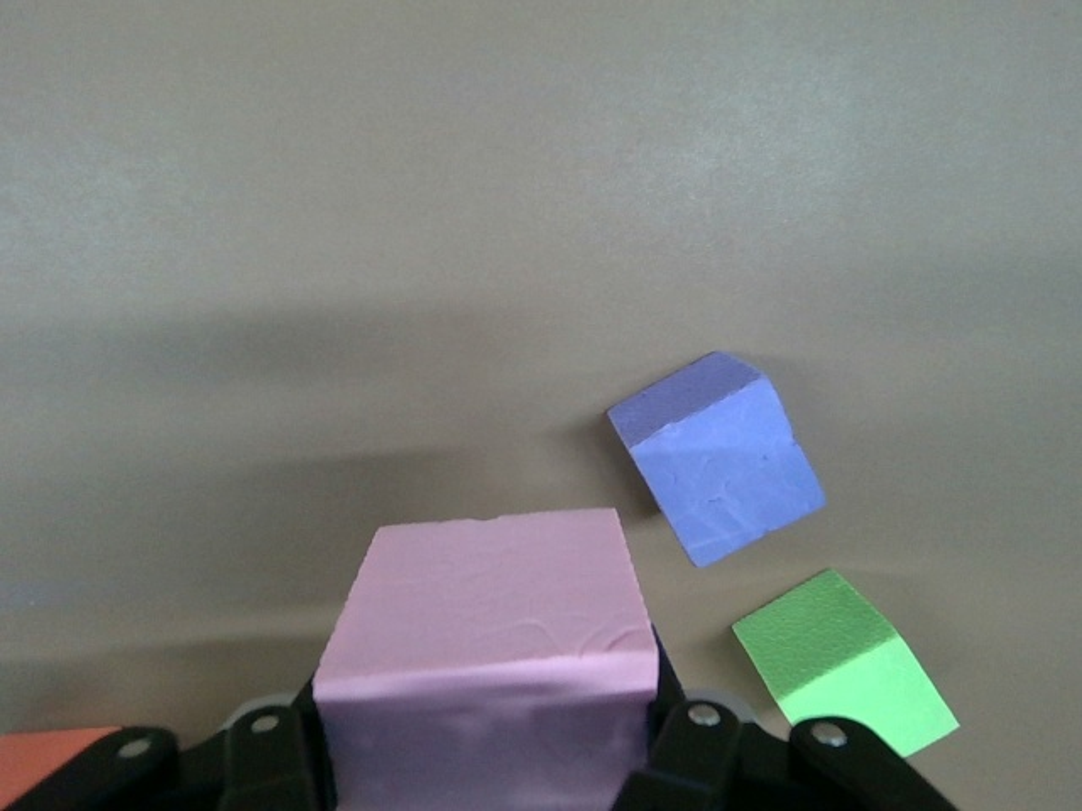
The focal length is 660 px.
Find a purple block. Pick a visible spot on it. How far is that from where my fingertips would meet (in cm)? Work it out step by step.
Where the fingertips would meet: at (502, 646), depth ≈ 16.4 cm
Purple block: at (717, 458), depth ≈ 24.6 cm
Ahead = object depth - fingertip depth = 24.6 - 16.4 = 8.2 cm
Right of the fingertips ≈ 7.6 cm
Down from the fingertips ≈ -4.1 cm
Total distance = √(ahead² + right² + down²) = √(8.2² + 7.6² + (-4.1)²) = 11.9 cm
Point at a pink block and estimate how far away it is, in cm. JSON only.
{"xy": [486, 617], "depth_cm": 12.4}
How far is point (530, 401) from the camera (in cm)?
29.7
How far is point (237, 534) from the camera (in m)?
0.31
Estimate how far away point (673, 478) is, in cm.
24.7
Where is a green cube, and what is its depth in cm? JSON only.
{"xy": [841, 663], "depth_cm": 27.4}
